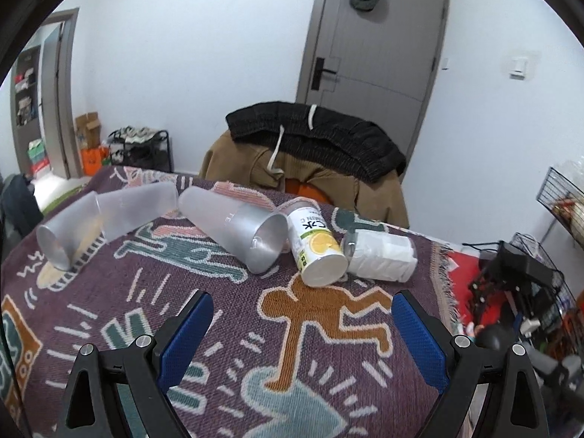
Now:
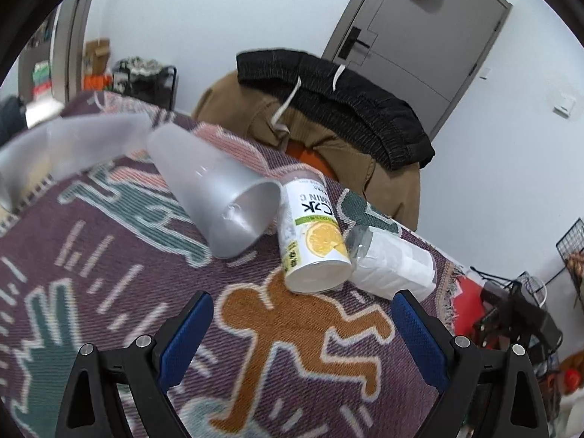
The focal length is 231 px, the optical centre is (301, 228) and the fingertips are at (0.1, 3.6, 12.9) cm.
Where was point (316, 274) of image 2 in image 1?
[324, 271]
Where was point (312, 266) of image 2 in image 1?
[317, 262]
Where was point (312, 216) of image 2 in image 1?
[311, 230]
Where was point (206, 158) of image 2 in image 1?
[229, 208]
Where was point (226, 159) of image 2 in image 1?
[243, 206]
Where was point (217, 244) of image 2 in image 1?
[251, 265]
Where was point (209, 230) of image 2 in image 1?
[244, 257]
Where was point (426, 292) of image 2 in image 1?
[411, 266]
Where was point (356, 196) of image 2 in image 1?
[346, 211]
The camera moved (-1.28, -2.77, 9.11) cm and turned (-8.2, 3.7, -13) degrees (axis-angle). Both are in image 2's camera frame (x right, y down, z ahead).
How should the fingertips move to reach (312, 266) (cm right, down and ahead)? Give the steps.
In image 1: (317, 262)
Lens distortion: small
Corrected for the turn = (317, 262) rotated by (8.2, -3.7, 13) degrees = (298, 230)
Parallax in y = 230 − 266 = -36 px
Pixels from centre = 230 − 228 = 2 px
Depth = (focal length × move down − pixels from centre × move ahead) ÷ parallax = (231 × (-2.77) − 2 × 9.11) ÷ (-36) = (-639.87 − 18.22) ÷ (-36) = -658.09 ÷ (-36) = 18.3 cm
Right of the camera = (x − centre x) × depth ÷ focal length = (312 − 301) × 18.3 ÷ 231 = 0.9 cm
Down from the camera = (y − centre y) × depth ÷ focal length = (266 − 228) × 18.3 ÷ 231 = 3.0 cm
Offset = (right, down, depth) − fingertips = (0.9, 3.0, 18.3) − (0.1, 3.6, 12.9) = (0.8, -0.6, 5.4) cm
Is that point where the fingertips would close? no
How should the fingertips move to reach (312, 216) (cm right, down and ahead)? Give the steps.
In image 1: (311, 230)
Lens distortion: small
Corrected for the turn = (311, 230) rotated by (8.2, -3.7, 13) degrees = (299, 198)
Parallax in y = 198 − 216 = -18 px
Pixels from centre = 198 − 228 = -30 px
Depth = (focal length × move down − pixels from centre × move ahead) ÷ parallax = (231 × (-2.77) − (-30) × 9.11) ÷ (-18) = (-639.87 − (-273.3)) ÷ (-18) = -366.57 ÷ (-18) = 20.4 cm
Right of the camera = (x − centre x) × depth ÷ focal length = (312 − 301) × 20.4 ÷ 231 = 1.0 cm
Down from the camera = (y − centre y) × depth ÷ focal length = (216 − 228) × 20.4 ÷ 231 = -1.1 cm
Offset = (right, down, depth) − fingertips = (1.0, -1.1, 20.4) − (0.1, 3.6, 12.9) = (0.9, -4.7, 7.5) cm
Is that point where the fingertips would close? no
